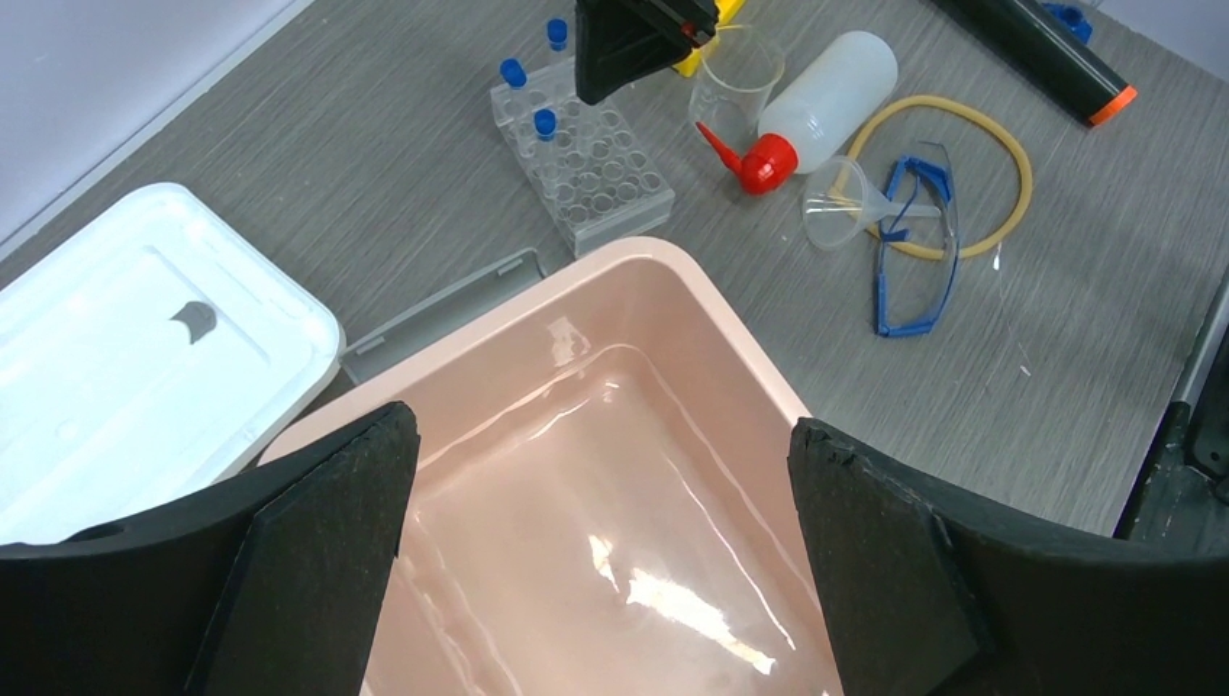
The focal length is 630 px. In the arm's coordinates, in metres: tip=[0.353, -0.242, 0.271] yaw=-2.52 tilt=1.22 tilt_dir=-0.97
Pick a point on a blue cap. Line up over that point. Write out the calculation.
Blue cap: pixel (513, 76)
Spot straight below the gripper: (586, 516)
Gap right in the image ~ -0.050 m
Gap up in the image ~ 0.266 m
Image right, in the arm's axes = (cos(yaw), sin(yaw)) = (cos(-2.52), sin(-2.52)) = (-0.813, -0.582)
Image up, in the arm's axes = (-sin(yaw), cos(yaw)) = (0.582, -0.813)
Move = gap right * image right + gap up * image up = -0.050 * (-0.813, -0.582) + 0.266 * (0.582, -0.813) = (0.195, -0.187) m
Target = tip + move = (0.353, -0.242) + (0.195, -0.187) = (0.548, -0.429) m
Distance to move = sqrt(0.195**2 + (-0.187)**2) = 0.270 m
Already lined up (within 0.02 m)? 0.270 >= 0.02, so no
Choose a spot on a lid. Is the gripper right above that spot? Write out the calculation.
Lid: pixel (173, 347)
Spot straight below the gripper: (586, 516)
Gap right in the image ~ -0.253 m
Gap up in the image ~ 0.098 m
Image right, in the arm's axes = (cos(yaw), sin(yaw)) = (cos(-2.52), sin(-2.52)) = (-0.813, -0.582)
Image up, in the arm's axes = (-sin(yaw), cos(yaw)) = (0.582, -0.813)
Move = gap right * image right + gap up * image up = -0.253 * (-0.813, -0.582) + 0.098 * (0.582, -0.813) = (0.263, 0.068) m
Target = tip + move = (0.353, -0.242) + (0.263, 0.068) = (0.616, -0.174) m
Distance to move = sqrt(0.263**2 + 0.068**2) = 0.272 m
Lined up (within 0.02 m)? 0.272 >= 0.02, so no
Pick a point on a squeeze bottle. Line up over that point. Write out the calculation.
Squeeze bottle: pixel (829, 100)
Spot straight below the gripper: (586, 516)
Gap right in the image ~ 0.168 m
Gap up in the image ~ 0.279 m
Image right, in the arm's axes = (cos(yaw), sin(yaw)) = (cos(-2.52), sin(-2.52)) = (-0.813, -0.582)
Image up, in the arm's axes = (-sin(yaw), cos(yaw)) = (0.582, -0.813)
Move = gap right * image right + gap up * image up = 0.168 * (-0.813, -0.582) + 0.279 * (0.582, -0.813) = (0.026, -0.325) m
Target = tip + move = (0.353, -0.242) + (0.026, -0.325) = (0.379, -0.567) m
Distance to move = sqrt(0.026**2 + (-0.325)**2) = 0.326 m
Already lined up (within 0.02 m)? 0.326 >= 0.02, so no
